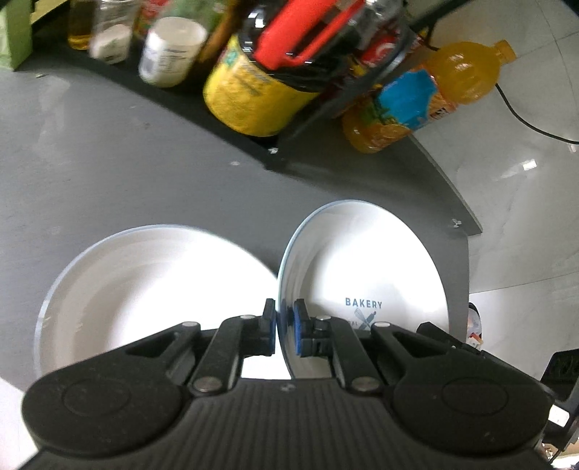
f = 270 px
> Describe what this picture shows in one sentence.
A black gripper reaches over a grey counter holding two white dishes, one printed with dark lettering, with bottles and containers along the back near a tiled wall.
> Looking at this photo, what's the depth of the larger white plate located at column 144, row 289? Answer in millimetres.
191 millimetres.
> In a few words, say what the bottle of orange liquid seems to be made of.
Clear plastic
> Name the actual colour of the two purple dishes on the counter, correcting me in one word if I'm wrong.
White
